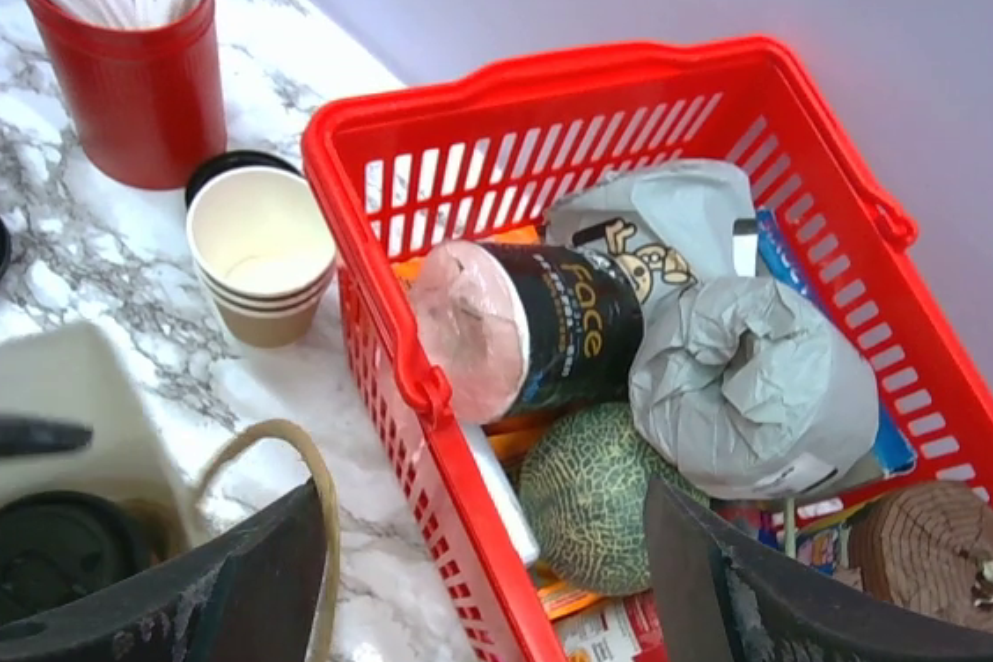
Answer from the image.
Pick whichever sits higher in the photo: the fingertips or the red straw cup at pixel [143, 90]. the red straw cup at pixel [143, 90]
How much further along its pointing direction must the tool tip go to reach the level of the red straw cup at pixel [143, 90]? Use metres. roughly 0.360 m
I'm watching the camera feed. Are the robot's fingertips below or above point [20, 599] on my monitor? above
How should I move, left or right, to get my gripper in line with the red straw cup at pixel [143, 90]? left
